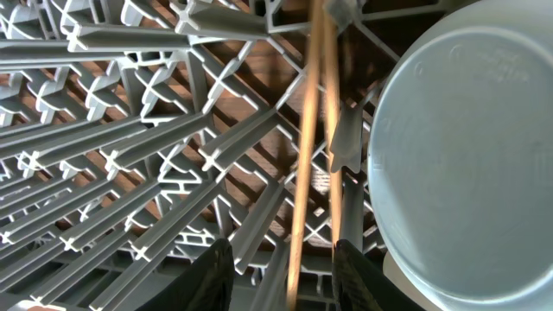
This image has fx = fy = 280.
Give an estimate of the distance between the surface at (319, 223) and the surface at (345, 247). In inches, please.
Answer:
roughly 4.3 inches
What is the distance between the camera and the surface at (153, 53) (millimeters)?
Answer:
roughly 192 millimeters
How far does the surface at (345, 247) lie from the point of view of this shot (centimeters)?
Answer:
roughly 8.8 centimeters
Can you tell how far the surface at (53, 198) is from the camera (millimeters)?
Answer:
roughly 270 millimeters
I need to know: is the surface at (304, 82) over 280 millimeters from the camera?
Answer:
no
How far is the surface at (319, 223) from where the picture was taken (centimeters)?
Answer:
roughly 19.5 centimeters
